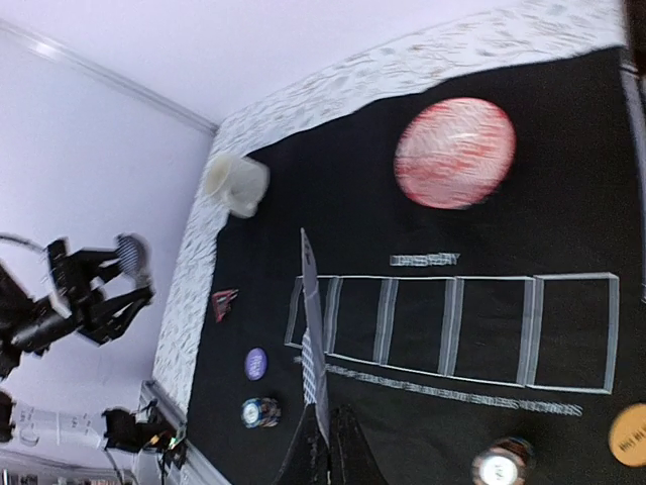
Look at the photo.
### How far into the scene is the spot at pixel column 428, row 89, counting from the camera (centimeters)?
40.1

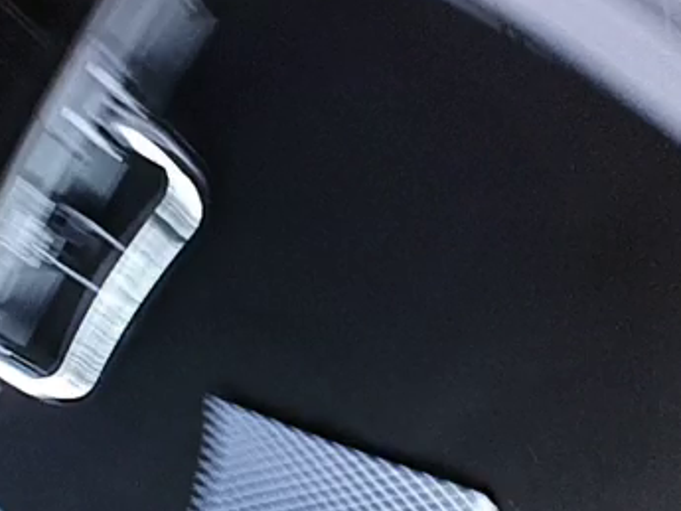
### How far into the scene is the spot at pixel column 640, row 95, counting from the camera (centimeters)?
15.6

